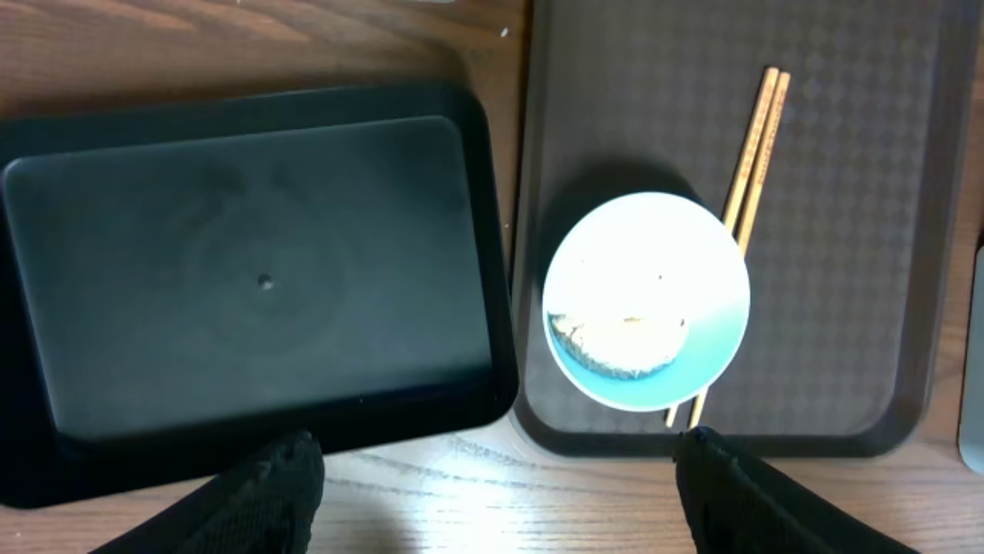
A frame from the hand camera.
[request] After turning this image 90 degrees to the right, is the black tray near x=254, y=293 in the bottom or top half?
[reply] top
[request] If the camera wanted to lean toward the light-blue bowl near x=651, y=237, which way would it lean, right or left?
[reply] right
